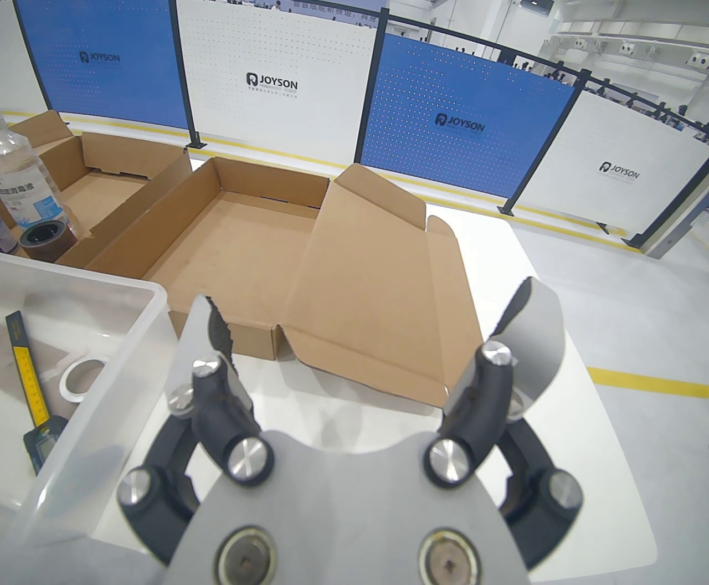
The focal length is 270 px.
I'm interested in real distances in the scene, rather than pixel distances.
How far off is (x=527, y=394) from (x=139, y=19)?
3076mm

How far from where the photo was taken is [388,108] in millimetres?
2025

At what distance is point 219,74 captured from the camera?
1988 millimetres

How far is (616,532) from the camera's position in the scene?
228mm

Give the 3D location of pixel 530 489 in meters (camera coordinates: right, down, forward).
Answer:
(0.046, 0.054, 0.065)

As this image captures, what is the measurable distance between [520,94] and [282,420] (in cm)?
251.6

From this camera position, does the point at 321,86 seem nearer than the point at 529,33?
Yes

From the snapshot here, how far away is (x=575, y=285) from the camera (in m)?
1.778

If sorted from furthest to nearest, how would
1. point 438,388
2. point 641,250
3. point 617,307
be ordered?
point 641,250, point 617,307, point 438,388

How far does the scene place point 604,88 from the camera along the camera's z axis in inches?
69.11

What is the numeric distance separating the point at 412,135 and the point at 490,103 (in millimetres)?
600

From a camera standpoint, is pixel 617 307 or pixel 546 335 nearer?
pixel 546 335

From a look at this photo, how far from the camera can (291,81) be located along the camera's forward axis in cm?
198.4

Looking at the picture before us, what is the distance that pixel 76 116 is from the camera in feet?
7.722

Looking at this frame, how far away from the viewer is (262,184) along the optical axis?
48.5 cm

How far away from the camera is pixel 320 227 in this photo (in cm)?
36.8

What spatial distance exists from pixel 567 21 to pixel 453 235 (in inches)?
150.58

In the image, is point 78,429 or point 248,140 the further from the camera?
point 248,140

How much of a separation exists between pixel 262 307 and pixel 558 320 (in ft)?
1.032

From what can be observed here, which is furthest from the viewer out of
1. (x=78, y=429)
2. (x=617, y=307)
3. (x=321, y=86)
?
(x=321, y=86)

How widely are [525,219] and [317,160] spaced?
1940 millimetres

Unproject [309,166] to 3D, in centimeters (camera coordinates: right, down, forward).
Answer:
(-38.6, -102.9, 233.7)

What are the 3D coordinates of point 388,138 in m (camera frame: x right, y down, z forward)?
(0.294, -1.199, 2.187)
